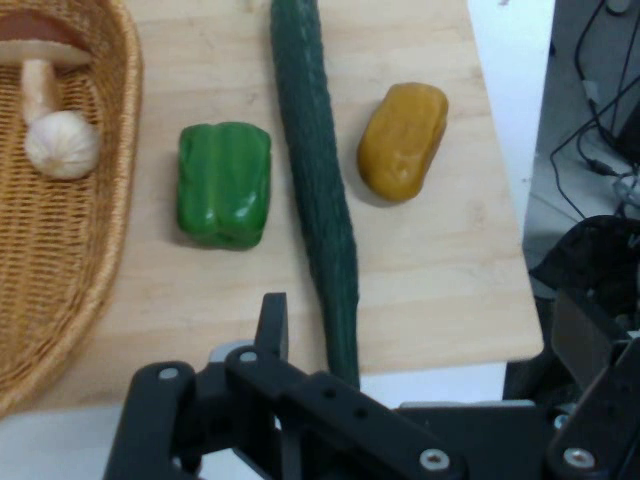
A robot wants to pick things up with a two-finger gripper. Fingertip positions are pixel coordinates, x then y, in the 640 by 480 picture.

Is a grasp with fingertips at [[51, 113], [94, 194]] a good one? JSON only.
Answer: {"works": true}

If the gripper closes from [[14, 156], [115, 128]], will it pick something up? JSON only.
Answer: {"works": true}

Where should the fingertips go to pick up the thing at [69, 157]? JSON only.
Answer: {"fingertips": [[54, 207], [78, 103]]}

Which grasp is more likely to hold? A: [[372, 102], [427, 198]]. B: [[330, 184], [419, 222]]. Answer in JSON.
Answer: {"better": "A", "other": "slips"}

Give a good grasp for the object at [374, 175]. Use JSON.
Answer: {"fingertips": [[353, 130], [445, 163]]}

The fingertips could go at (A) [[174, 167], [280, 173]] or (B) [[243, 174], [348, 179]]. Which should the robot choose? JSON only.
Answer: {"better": "A", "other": "finger_hits_object"}

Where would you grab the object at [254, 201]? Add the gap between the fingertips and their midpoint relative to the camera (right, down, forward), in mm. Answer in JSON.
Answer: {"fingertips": [[166, 189], [286, 190]], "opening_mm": 83, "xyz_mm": [-66, -35, 426]}

